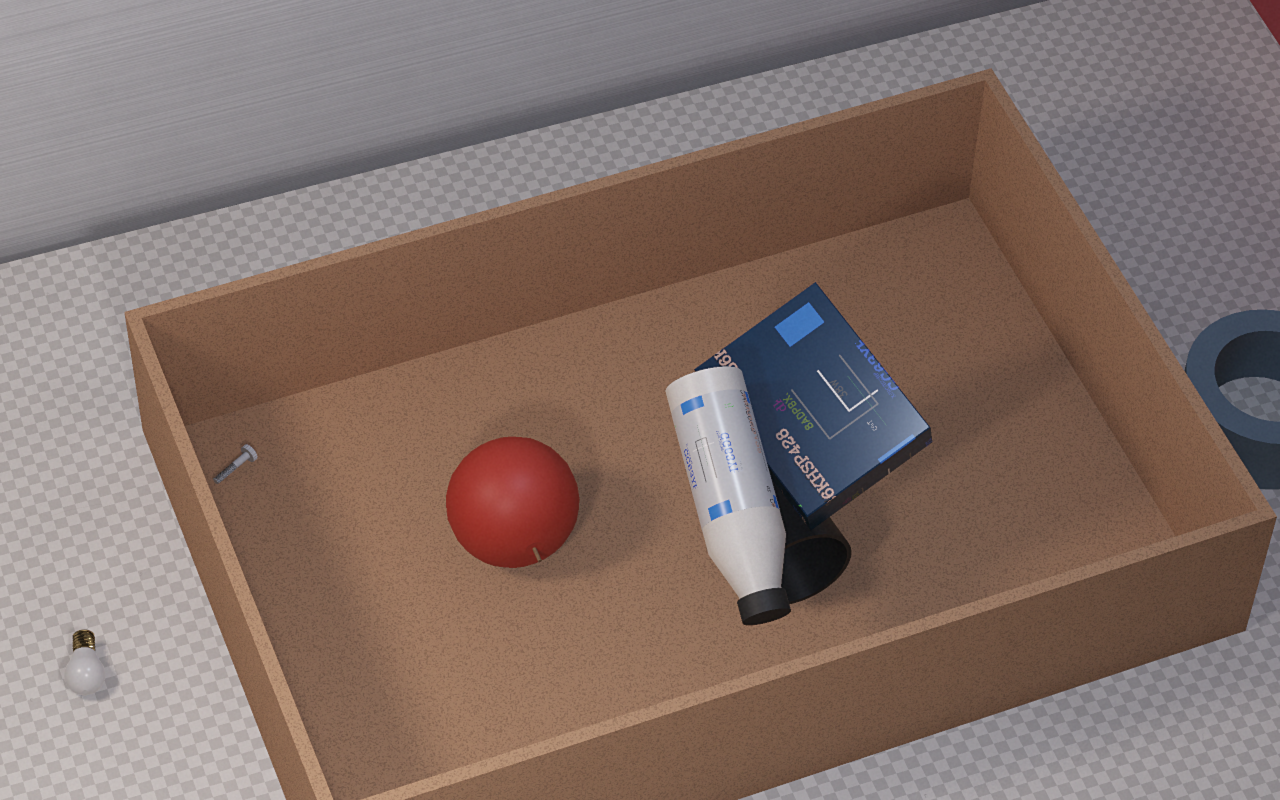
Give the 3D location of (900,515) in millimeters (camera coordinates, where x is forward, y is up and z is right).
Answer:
(2186, -74, 167)

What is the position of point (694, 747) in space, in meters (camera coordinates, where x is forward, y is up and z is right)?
(1.988, -0.203, 0.032)

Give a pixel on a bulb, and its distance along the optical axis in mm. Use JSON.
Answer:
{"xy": [84, 665], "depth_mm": 2076}

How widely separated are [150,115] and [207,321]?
193mm

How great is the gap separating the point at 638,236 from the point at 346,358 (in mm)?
209

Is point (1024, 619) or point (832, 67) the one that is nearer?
point (1024, 619)

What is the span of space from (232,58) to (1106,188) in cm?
61.1

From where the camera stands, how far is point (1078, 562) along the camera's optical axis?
2.165m

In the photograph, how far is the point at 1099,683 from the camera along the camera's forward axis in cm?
211.1

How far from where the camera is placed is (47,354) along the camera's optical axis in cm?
226.0

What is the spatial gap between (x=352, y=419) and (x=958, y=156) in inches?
17.81

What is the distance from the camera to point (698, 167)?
7.291 feet

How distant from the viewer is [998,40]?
8.069 feet

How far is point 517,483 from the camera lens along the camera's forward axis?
209.5 centimetres

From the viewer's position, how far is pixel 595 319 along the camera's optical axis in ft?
7.493

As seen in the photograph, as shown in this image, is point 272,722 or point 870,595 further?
point 870,595

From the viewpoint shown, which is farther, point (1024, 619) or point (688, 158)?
point (688, 158)

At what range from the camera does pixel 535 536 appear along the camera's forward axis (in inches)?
82.89

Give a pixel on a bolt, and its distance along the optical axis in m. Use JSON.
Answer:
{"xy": [235, 464], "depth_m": 2.192}
